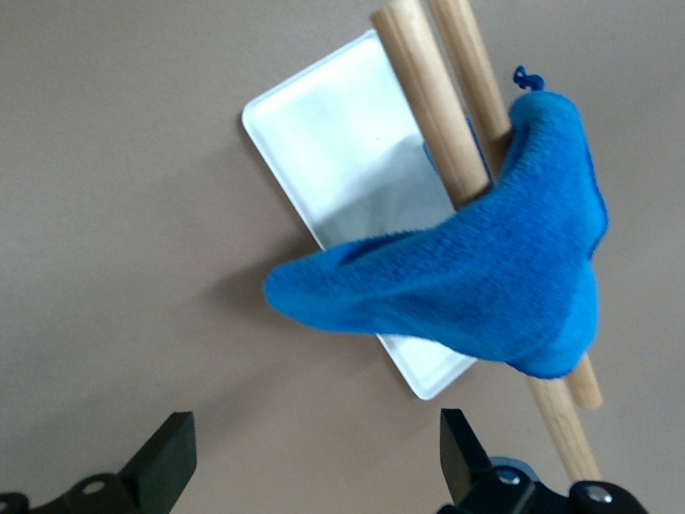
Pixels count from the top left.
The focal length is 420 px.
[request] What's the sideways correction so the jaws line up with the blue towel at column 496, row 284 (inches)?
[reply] 2.4 inches to the right.
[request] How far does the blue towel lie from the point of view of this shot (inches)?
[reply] 5.5 inches.
